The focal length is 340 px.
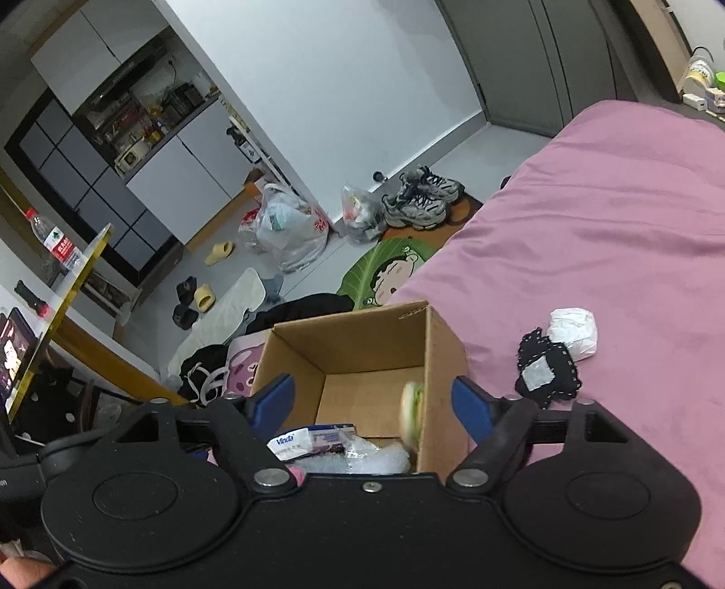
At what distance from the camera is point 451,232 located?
105.5 centimetres

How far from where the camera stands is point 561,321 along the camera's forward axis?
24.3 cm

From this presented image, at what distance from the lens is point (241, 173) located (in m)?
2.023

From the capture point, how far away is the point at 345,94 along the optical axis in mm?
1051

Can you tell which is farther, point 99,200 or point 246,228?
point 99,200

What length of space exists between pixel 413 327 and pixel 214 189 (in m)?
2.168

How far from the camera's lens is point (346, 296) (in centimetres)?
108.3

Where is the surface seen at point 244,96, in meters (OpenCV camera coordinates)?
(-0.417, -0.655, 0.894)

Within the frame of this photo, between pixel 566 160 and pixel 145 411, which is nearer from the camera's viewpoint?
pixel 145 411

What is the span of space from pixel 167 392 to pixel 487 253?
2.811ft

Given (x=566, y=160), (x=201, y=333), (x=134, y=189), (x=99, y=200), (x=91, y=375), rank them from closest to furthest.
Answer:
(x=566, y=160), (x=91, y=375), (x=201, y=333), (x=134, y=189), (x=99, y=200)

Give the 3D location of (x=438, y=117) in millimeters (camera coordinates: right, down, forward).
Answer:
(276, -770, 1268)

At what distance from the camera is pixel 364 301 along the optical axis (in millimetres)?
1056

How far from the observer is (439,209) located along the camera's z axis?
106.3 centimetres

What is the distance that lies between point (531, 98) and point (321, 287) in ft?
3.661

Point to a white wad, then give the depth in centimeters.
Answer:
(572, 333), 23.1 centimeters

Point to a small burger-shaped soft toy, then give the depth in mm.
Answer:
(411, 415), 240 mm

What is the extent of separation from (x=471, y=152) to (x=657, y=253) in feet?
3.941

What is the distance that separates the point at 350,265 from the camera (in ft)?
3.927
